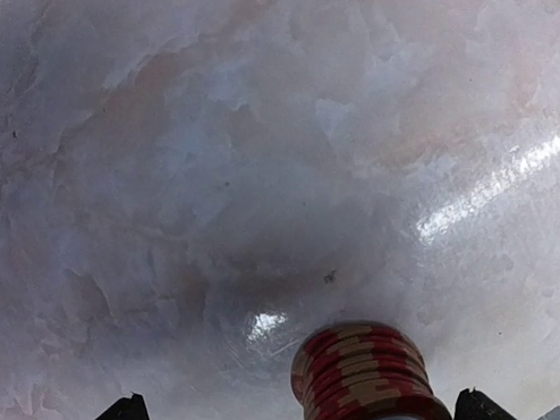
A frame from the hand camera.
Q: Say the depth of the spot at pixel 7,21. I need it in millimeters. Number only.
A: 104
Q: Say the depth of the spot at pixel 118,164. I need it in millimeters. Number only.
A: 113
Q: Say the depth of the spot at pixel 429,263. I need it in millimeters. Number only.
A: 115
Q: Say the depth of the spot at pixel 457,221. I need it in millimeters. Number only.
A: 112
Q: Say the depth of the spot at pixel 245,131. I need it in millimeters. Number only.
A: 109
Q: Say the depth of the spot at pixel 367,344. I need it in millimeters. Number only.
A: 110
